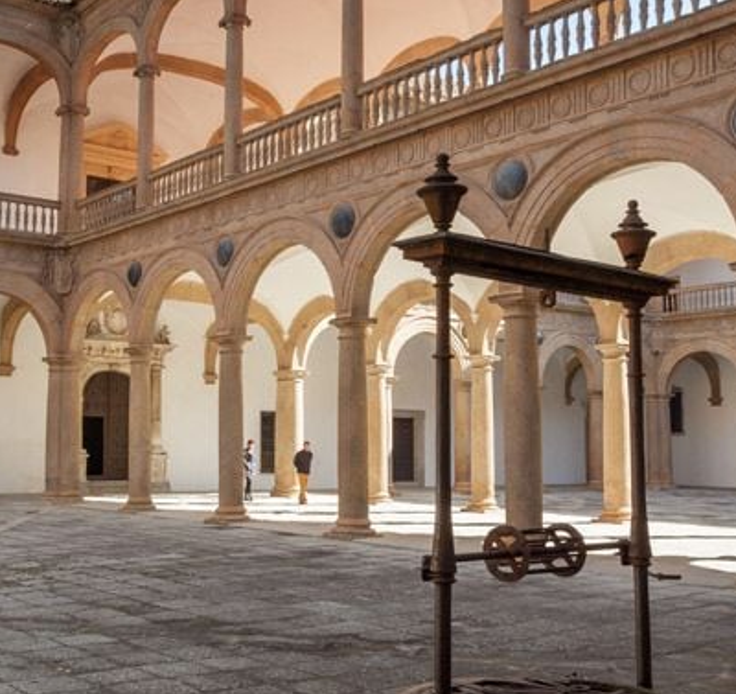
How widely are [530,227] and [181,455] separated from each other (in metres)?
14.0

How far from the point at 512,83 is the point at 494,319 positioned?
24.9ft

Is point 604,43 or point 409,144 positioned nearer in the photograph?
point 604,43

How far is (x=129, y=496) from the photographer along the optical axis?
17238 millimetres

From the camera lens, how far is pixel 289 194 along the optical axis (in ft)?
47.6

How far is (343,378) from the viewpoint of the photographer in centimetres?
1357

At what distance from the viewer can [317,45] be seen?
64.9ft

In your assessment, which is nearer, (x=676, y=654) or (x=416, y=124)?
(x=676, y=654)

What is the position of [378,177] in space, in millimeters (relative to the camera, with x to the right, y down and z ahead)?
(110, -2118, 13164)

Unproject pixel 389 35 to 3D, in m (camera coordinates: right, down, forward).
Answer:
(0.36, -5.67, 19.20)

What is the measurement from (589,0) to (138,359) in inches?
371

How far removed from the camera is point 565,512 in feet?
59.9

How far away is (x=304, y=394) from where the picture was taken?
2517 centimetres

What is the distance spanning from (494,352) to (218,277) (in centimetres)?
638

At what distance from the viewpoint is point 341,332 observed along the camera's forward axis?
44.9 ft

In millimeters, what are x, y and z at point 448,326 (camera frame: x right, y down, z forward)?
(229, -59, 3073)

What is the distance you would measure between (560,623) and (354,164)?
25.3ft

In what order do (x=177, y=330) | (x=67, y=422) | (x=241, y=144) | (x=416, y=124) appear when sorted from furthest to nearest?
(x=177, y=330), (x=67, y=422), (x=241, y=144), (x=416, y=124)

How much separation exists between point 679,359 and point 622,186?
13479 mm

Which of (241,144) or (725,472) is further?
(725,472)

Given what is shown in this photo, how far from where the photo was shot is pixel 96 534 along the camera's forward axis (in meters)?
13.1

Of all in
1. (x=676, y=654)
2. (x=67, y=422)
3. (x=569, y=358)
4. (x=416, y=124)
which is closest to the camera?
(x=676, y=654)

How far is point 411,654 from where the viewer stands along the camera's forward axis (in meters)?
6.02
